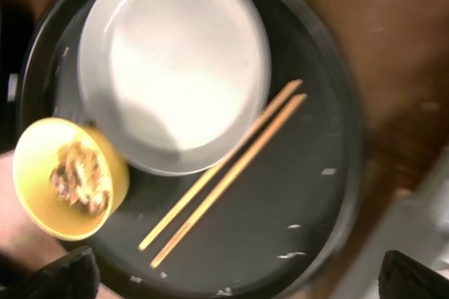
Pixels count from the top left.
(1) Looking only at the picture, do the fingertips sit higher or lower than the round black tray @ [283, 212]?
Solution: Lower.
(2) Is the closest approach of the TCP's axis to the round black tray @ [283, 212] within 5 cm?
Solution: No.
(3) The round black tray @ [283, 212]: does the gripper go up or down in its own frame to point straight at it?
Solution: down
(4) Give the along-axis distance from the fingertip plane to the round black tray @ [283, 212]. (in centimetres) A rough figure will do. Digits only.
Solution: 18
